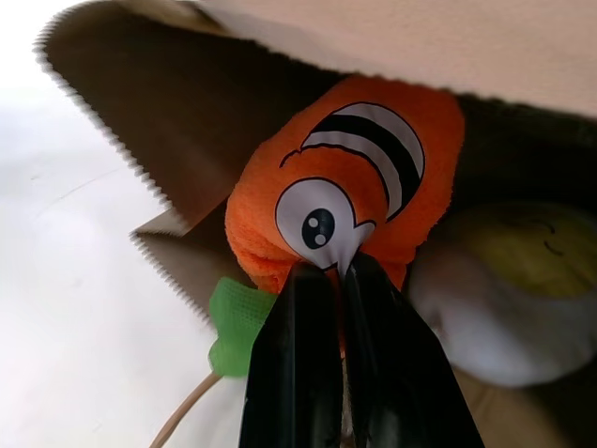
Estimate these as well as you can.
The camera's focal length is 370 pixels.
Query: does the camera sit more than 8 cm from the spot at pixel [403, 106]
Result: Yes
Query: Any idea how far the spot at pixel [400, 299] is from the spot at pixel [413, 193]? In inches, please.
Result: About 1.4 in
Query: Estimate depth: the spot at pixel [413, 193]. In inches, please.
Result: About 3.9 in
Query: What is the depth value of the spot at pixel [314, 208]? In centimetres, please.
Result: About 8.4 cm
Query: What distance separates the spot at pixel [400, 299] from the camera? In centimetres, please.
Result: About 7.2 cm
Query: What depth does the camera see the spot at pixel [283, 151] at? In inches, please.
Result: About 3.6 in
